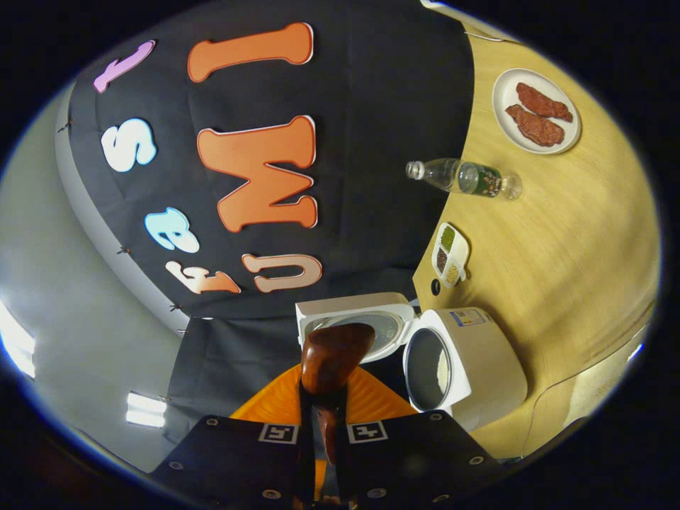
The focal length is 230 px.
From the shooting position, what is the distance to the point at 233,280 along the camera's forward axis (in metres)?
0.83

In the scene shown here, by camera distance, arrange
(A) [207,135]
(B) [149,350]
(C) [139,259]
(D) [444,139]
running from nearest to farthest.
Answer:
(A) [207,135] < (D) [444,139] < (C) [139,259] < (B) [149,350]

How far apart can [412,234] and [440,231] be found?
11.7 cm

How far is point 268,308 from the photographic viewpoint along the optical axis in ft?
3.28

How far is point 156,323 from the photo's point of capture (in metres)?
1.90

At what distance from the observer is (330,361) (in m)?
0.09

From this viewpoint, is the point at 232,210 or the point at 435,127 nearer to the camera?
the point at 435,127

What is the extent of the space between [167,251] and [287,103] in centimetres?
71.8

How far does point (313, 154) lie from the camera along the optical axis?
1.607 feet

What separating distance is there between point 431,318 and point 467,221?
31.0cm

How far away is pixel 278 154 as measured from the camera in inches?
18.88

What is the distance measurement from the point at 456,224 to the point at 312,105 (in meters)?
0.49

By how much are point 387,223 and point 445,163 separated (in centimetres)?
39.8

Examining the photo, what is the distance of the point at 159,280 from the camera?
803 mm

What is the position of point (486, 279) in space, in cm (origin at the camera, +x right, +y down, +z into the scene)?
(32.9, 5.9, 42.2)

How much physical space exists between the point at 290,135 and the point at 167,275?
0.84 meters

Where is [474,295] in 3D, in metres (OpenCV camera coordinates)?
(0.327, 0.108, 0.465)

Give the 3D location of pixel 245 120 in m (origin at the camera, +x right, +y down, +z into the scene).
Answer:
(-0.208, -0.352, 0.396)

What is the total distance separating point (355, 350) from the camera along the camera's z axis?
0.09 meters

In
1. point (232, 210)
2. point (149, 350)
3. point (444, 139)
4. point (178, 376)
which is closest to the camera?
point (444, 139)

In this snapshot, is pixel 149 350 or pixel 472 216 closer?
pixel 472 216

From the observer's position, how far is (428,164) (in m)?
0.30

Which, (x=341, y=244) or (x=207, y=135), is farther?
(x=341, y=244)
